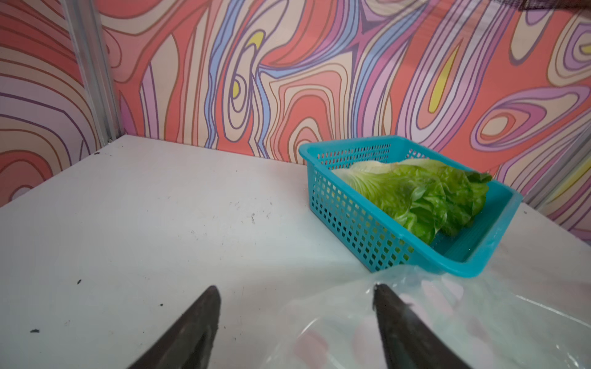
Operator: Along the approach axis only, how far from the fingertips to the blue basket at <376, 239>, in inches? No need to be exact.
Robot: 5 inches
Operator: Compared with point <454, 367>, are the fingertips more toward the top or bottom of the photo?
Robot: top
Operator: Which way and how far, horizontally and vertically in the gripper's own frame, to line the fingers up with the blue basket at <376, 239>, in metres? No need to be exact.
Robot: right: 0.10 metres / down: 0.09 metres
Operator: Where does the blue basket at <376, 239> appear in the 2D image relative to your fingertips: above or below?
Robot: above
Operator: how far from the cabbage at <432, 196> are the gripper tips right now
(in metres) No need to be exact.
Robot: 0.26 metres
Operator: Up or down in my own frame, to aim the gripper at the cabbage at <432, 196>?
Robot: down
